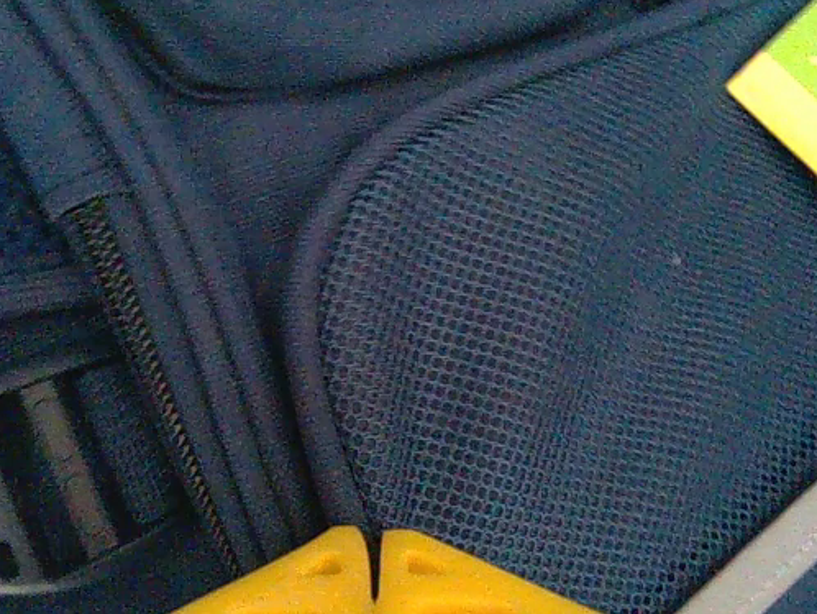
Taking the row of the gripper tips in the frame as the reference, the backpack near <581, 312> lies above it.
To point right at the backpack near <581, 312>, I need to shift 4 cm right and 2 cm up.
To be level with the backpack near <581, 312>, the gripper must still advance 4 cm.
